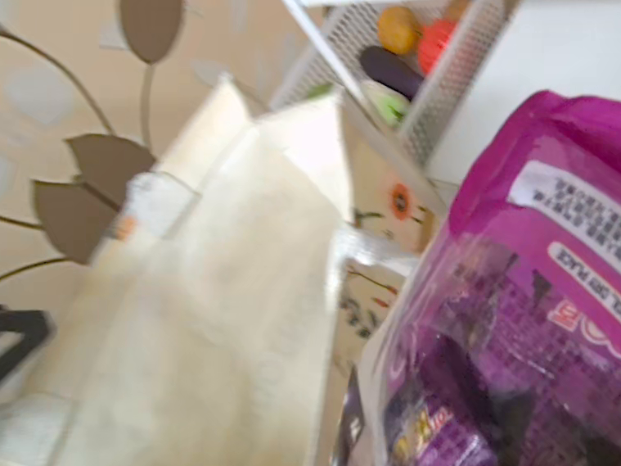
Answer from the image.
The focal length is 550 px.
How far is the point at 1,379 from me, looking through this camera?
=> 327 mm
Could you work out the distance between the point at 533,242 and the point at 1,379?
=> 311 mm
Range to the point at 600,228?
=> 101 mm
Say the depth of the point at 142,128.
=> 741 mm
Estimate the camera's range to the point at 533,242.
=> 103 mm
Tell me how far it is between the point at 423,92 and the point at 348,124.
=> 283 mm
